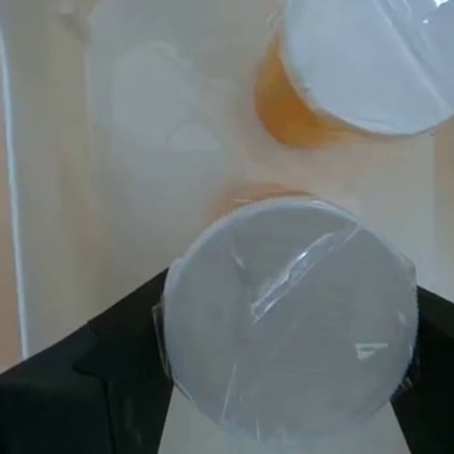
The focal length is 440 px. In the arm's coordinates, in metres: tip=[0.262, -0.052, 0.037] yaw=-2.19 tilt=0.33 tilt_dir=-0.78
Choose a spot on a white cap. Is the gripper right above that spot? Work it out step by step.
White cap: pixel (387, 42)
Where the gripper would land: (285, 287)
Offset right in the picture: about 0.018 m
Offset up in the picture: about 0.054 m
Picture right, in the arm's axes = (cos(yaw), sin(yaw)) = (cos(-2.19), sin(-2.19)) = (-0.580, -0.814)
Picture up, in the arm's axes = (-sin(yaw), cos(yaw)) = (0.814, -0.580)
Move = offset right * picture right + offset up * picture up = 0.018 * (-0.580, -0.814) + 0.054 * (0.814, -0.580) = (0.034, -0.046) m
Target = tip + move = (0.262, -0.052) + (0.034, -0.046) = (0.296, -0.098) m
Distance to move = sqrt(0.034^2 + (-0.046)^2) = 0.057 m
Lined up (within 0.02 m)? 0.057 >= 0.02, so no
